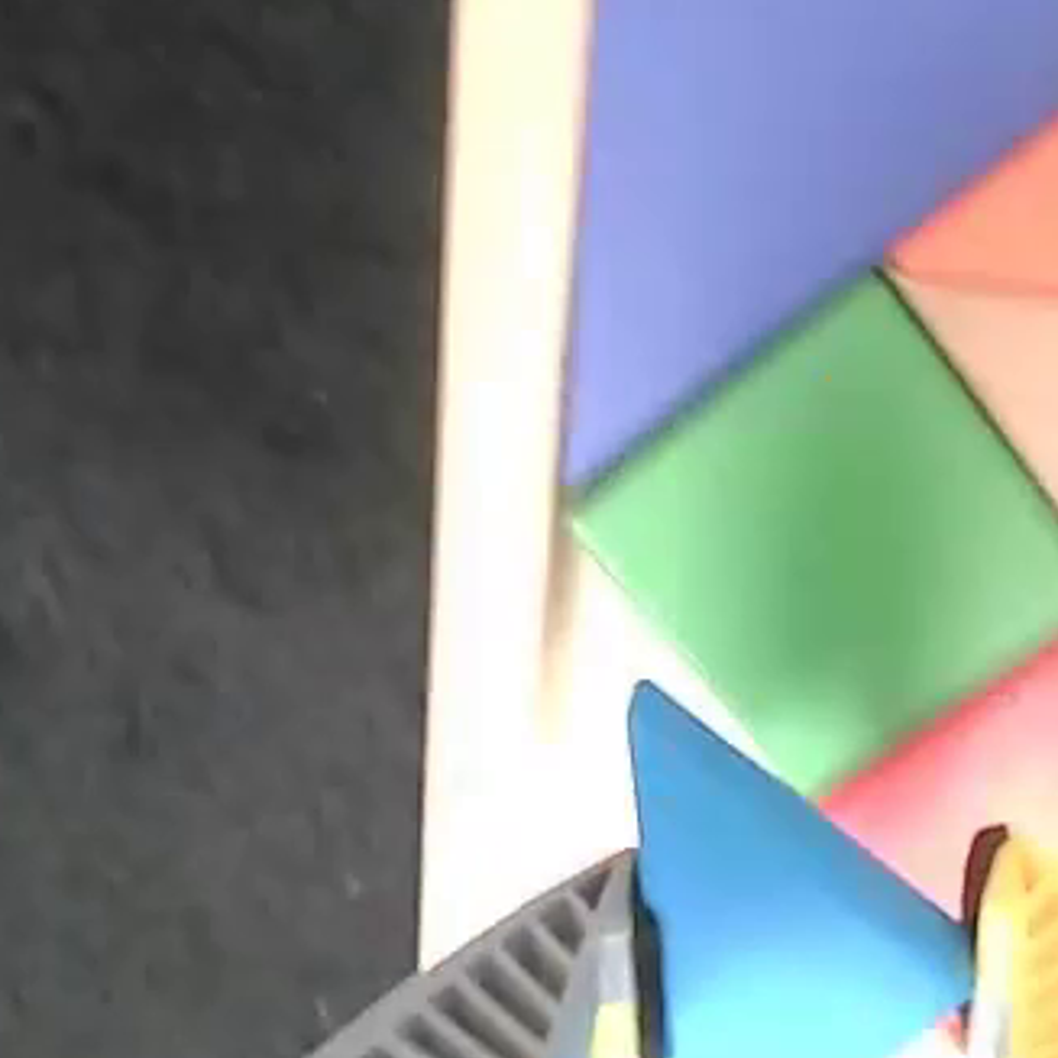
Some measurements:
Determine whether the green square is narrower than 2 centimeters. Format: JSON
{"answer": false}
i need the depth for the green square
Give it in centimeters. Format: JSON
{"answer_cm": 14.2}
From this vantage point, how far off is the tray? Give it in centimeters. Format: JSON
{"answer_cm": 13.9}
